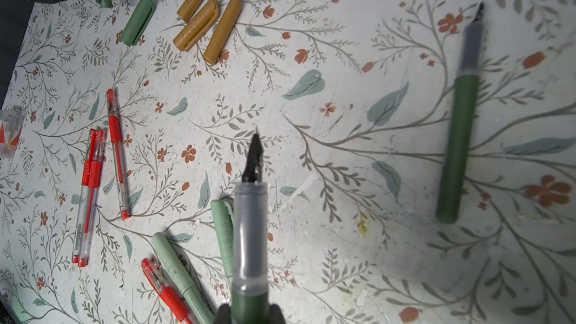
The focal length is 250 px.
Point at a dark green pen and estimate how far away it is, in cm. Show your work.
Pixel: (466, 81)
Edge pixels: (447, 223), (476, 11)
Apparent size = √((476 - 447)² + (223 - 11)²) = 214 px
True size ≈ 11.9 cm
Distance = focal length × true size / apparent size = 250 × 11.9 / 214 = 13.9 cm
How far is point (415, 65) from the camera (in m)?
0.167
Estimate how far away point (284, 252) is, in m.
0.189
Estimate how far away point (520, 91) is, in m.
0.142
